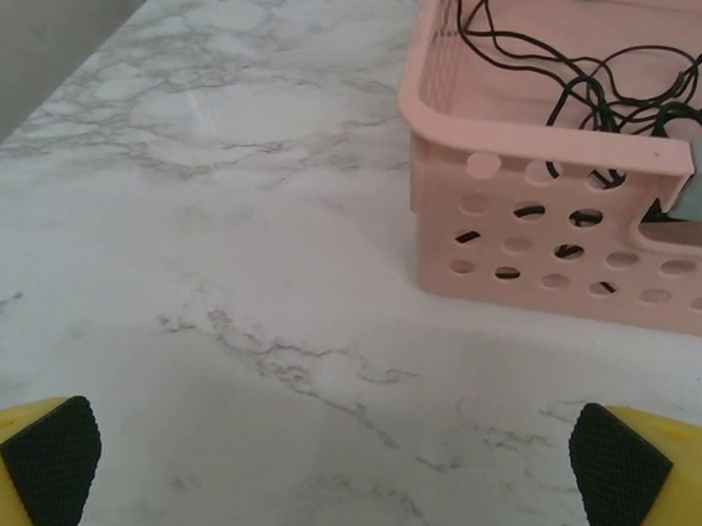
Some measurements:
viewer distance to the pink basket seen at (535, 226):
139 mm
Distance (the spot at (540, 309), the spot at (552, 79)):
146 mm
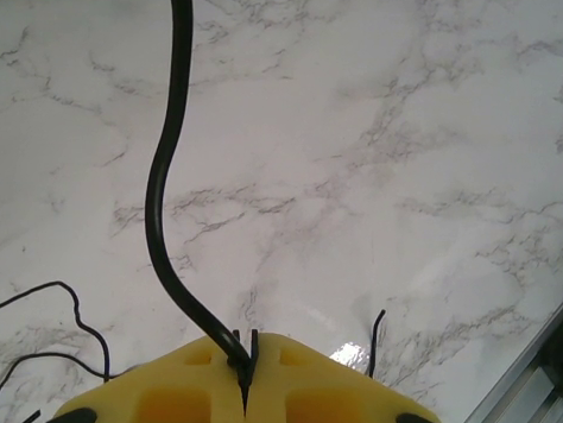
viewer distance to the spot at (467, 385):
356 mm
Distance (the spot at (396, 76), the spot at (486, 288)):
188 mm
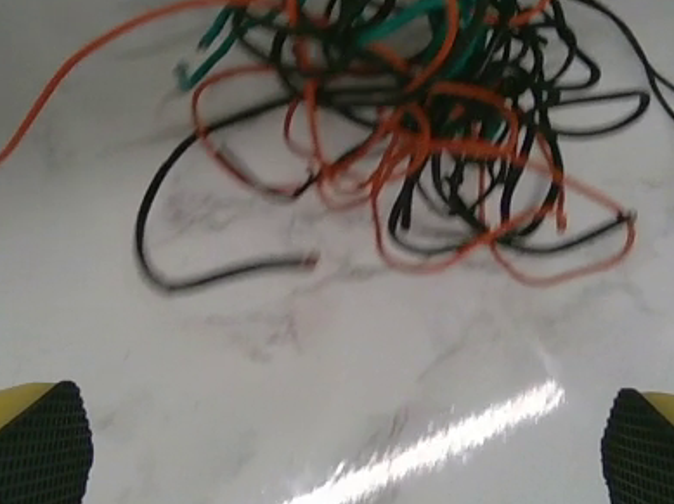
viewer distance to the spot at (531, 485):
238 mm
Distance (the spot at (605, 329), the spot at (0, 158)):
205 mm
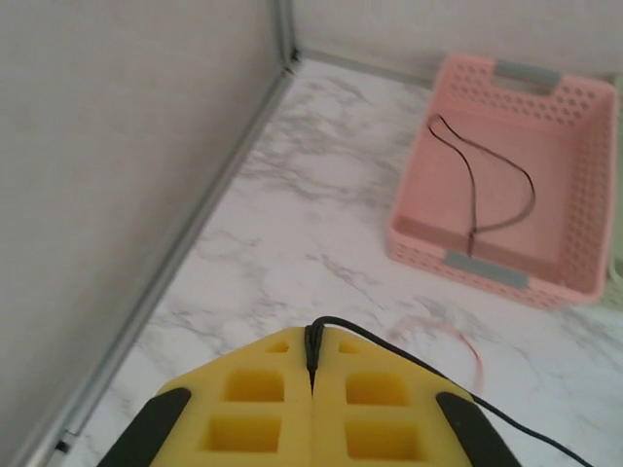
viewer distance to the spot at (479, 158):
519 mm
Distance (the spot at (253, 333), the spot at (529, 263)):
336 mm
